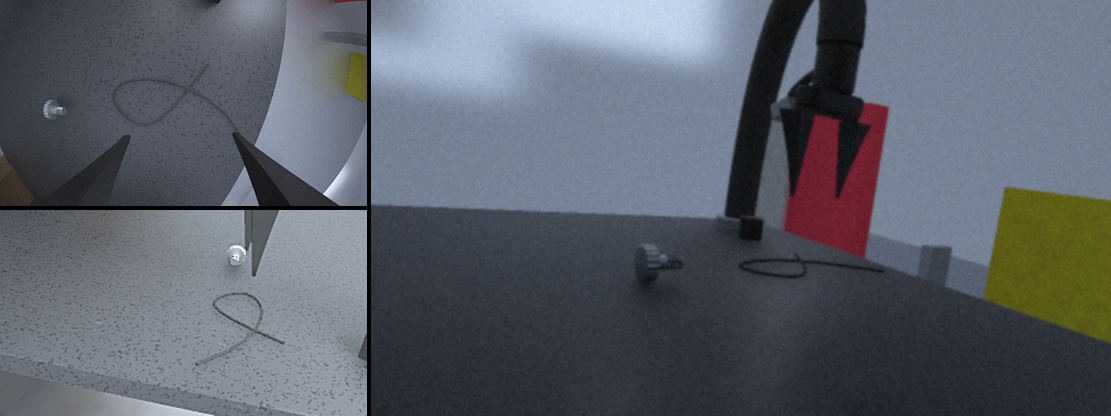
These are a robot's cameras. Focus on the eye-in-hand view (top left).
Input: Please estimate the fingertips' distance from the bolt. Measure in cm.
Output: 24.4 centimetres
